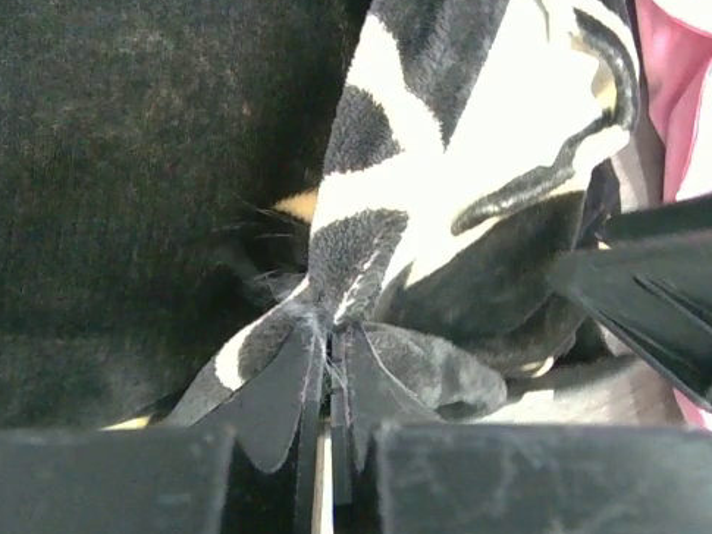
camera-nearest of the pillowcase @ [8, 118] and pixel [96, 368]:
The pillowcase @ [8, 118]
range to pixel [557, 175]:
27.2 cm
pixel [225, 298] camera distance:
22.7 cm
which farther pixel [624, 305] or pixel [306, 300]:
Pixel [624, 305]
est. distance the pillowcase @ [8, 118] to pixel [306, 300]:
10.3 cm
pixel [689, 464] depth:
3.4 cm
direct distance pixel [225, 298]–pixel [705, 518]:
20.6 cm
